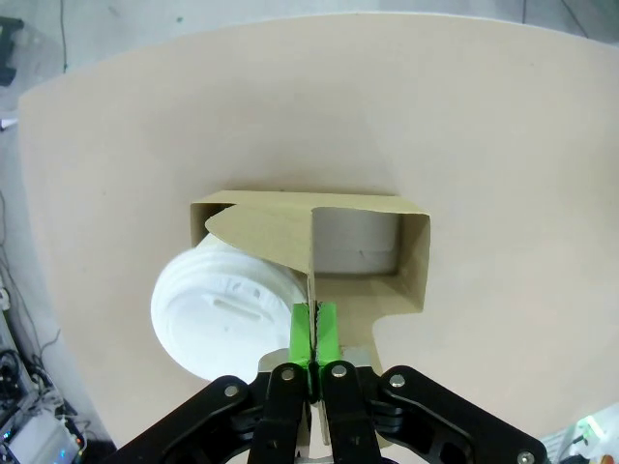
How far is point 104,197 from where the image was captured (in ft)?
1.09

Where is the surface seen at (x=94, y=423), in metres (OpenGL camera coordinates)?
(-1.255, -1.090, -1.566)

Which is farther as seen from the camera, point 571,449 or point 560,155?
point 571,449

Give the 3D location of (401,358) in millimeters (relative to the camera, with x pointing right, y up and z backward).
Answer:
(106, -138, -376)

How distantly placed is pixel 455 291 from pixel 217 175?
276 millimetres

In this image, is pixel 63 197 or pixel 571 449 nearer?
pixel 63 197

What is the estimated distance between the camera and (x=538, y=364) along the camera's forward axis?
1.256 feet

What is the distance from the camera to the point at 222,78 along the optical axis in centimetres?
30.6

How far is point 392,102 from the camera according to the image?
312mm

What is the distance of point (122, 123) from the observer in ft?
1.03

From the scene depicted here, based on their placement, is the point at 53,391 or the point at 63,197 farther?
the point at 53,391

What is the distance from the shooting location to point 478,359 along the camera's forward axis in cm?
37.8

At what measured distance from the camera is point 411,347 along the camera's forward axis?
372 millimetres

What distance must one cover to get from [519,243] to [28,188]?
58.6 cm

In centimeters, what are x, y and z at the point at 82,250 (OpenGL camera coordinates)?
(-26.3, -1.6, -34.9)

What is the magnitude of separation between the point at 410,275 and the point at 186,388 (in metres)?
0.30

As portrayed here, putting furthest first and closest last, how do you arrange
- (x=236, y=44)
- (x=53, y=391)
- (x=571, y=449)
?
(x=53, y=391), (x=571, y=449), (x=236, y=44)

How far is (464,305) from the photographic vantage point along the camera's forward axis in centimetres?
36.1

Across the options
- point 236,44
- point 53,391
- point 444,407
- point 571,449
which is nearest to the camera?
point 444,407

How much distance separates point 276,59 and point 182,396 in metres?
0.40

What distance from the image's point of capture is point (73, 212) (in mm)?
338

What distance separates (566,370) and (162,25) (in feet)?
5.03

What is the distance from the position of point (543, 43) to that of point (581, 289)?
30.9 cm
